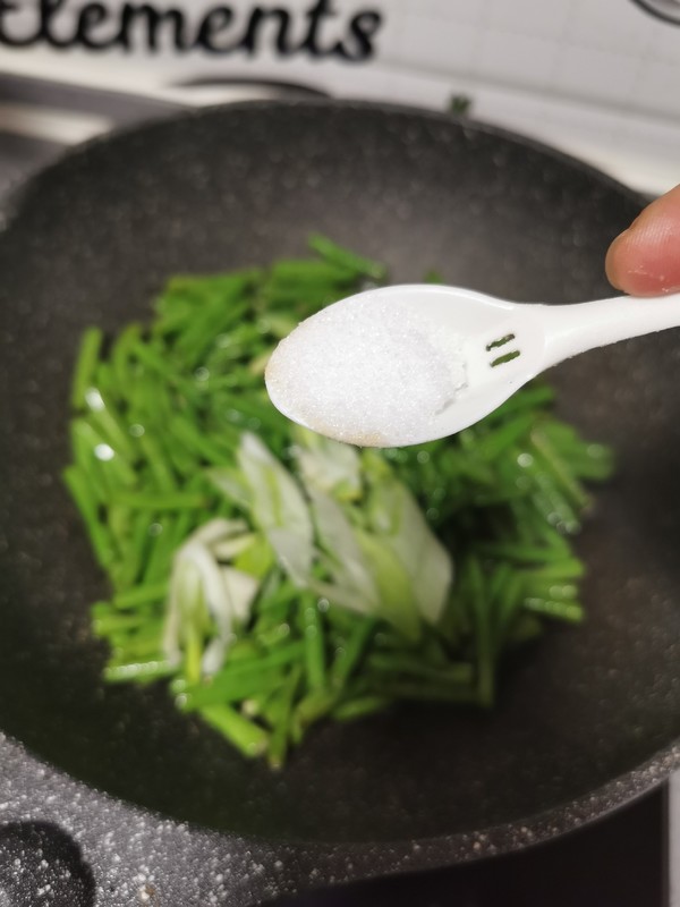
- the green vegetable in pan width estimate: 21.5 centimeters
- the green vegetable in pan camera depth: 49.1 centimeters
